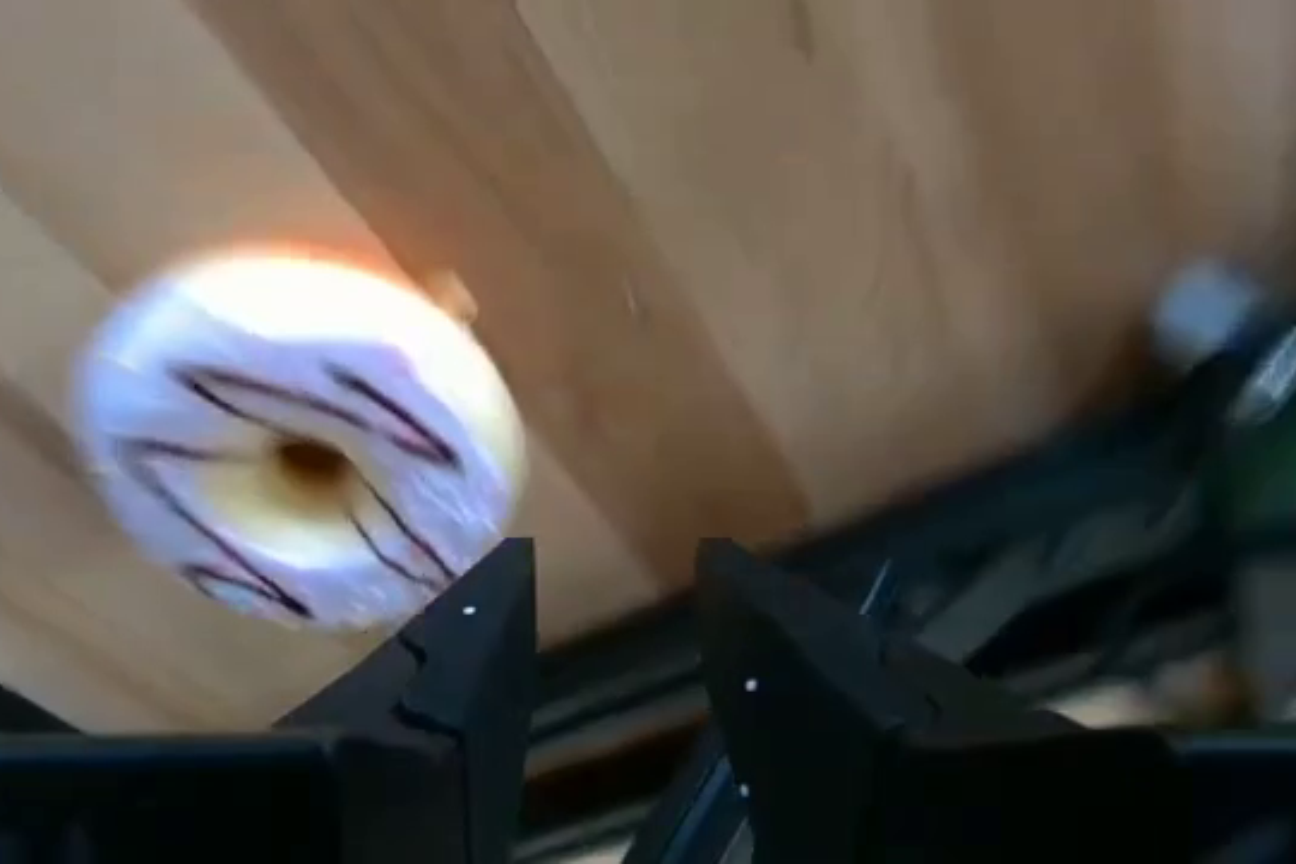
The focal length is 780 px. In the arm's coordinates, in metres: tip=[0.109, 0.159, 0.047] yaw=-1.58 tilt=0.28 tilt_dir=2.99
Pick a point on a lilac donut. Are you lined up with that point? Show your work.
Lilac donut: at (294, 469)
Spot straight below the gripper: (617, 353)
Offset right in the image ≈ -0.062 m
Offset up in the image ≈ -0.016 m
Image right, in the arm's axes = (cos(yaw), sin(yaw)) = (cos(-1.58), sin(-1.58)) = (-0.009, -1.000)
Image up, in the arm's axes = (-sin(yaw), cos(yaw)) = (1.000, -0.009)
Move = offset right · image right + offset up · image up = -0.062 · (-0.009, -1.000) + (-0.016) · (1.000, -0.009) = (-0.015, 0.062) m
New position = tip + move = (0.109, 0.159) + (-0.015, 0.062) = (0.094, 0.221) m
Distance to move = √((-0.015)² + 0.062²) = 0.064 m
Lined up (within 0.02 m)? 0.064 ≥ 0.02, so no
